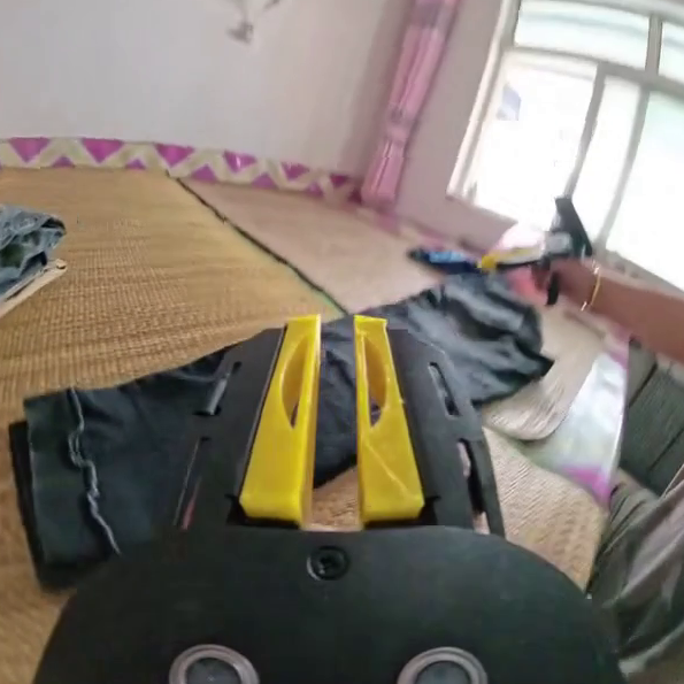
**Question:** For this image, determine the depth of the spot at pixel 214,107. [meters]
**Answer:** Roughly 1.48 metres

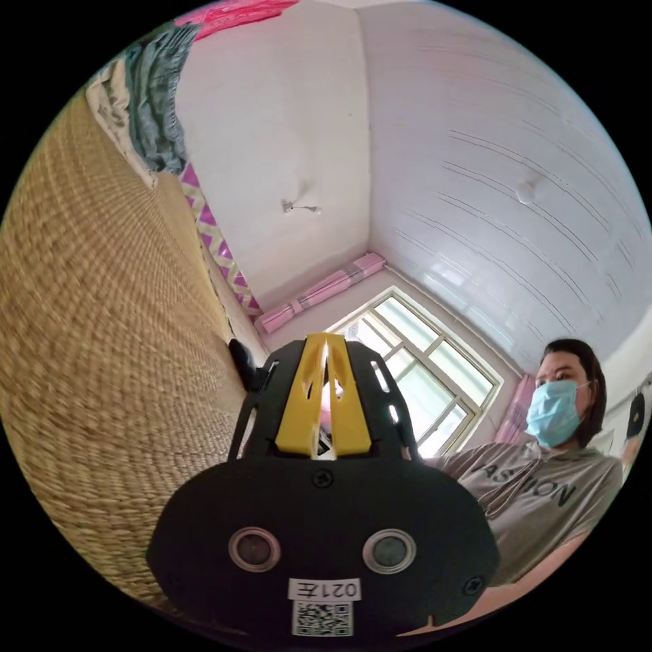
**Question:** For this image, determine the depth of the spot at pixel 401,285. [meters]
**Answer:** Roughly 2.79 metres

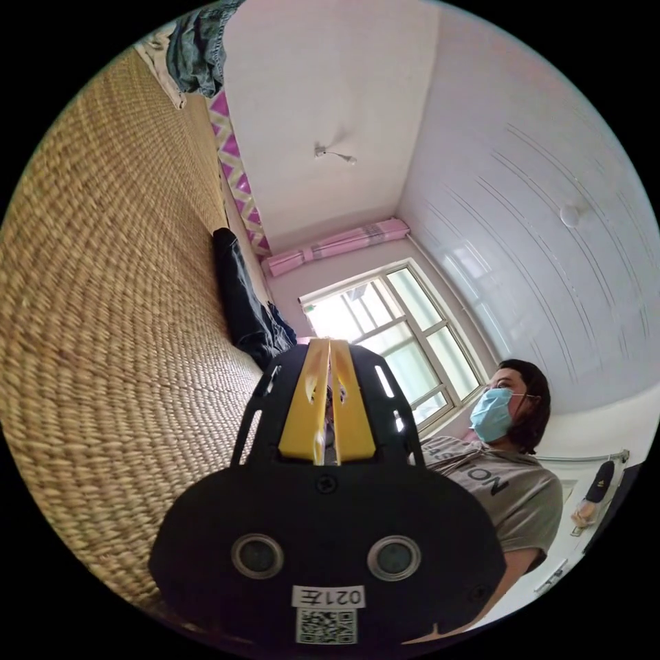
**Question:** For this image, determine the depth of the spot at pixel 330,212. [meters]
**Answer:** Roughly 2.19 metres

